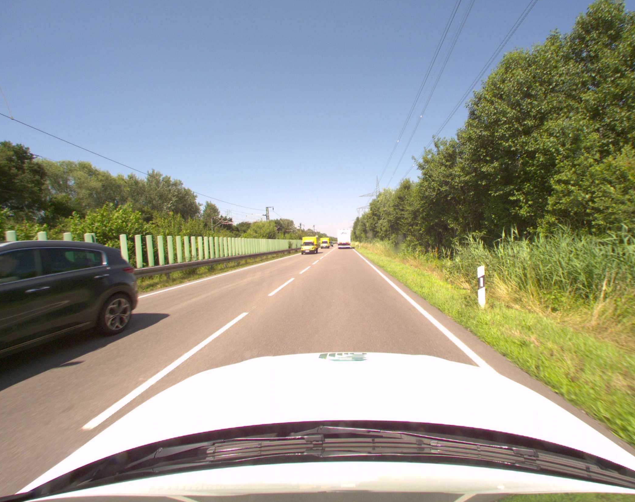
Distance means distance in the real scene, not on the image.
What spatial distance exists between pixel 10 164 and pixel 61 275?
4791 cm

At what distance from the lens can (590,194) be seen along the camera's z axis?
746 centimetres

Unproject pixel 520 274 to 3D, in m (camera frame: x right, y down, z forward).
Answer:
(4.51, 0.52, 6.24)

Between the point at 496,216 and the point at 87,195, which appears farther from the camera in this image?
the point at 87,195

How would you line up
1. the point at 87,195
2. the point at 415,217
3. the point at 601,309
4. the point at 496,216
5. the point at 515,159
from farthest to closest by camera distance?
the point at 87,195 > the point at 415,217 > the point at 496,216 > the point at 515,159 > the point at 601,309

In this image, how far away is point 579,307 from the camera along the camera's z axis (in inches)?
219

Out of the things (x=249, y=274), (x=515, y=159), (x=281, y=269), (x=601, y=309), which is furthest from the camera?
(x=281, y=269)

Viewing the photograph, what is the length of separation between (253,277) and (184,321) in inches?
292

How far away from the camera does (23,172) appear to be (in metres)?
39.2

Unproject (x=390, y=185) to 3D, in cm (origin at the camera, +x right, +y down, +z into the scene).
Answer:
(898, -785, 3533)

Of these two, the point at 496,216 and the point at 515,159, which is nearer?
the point at 515,159

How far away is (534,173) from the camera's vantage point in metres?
9.24

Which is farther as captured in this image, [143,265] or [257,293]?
[257,293]

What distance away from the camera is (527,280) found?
6.64 m

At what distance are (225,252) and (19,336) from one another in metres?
15.6

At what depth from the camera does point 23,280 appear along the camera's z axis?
416 centimetres

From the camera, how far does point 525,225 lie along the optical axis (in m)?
10.6

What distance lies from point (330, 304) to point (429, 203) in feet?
49.3

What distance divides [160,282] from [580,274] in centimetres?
905

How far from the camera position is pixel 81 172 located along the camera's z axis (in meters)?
55.6

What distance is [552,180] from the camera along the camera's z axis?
8.29 meters

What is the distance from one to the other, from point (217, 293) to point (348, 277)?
17.4 feet

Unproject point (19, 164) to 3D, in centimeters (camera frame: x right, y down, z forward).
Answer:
(-3810, -1111, 4064)
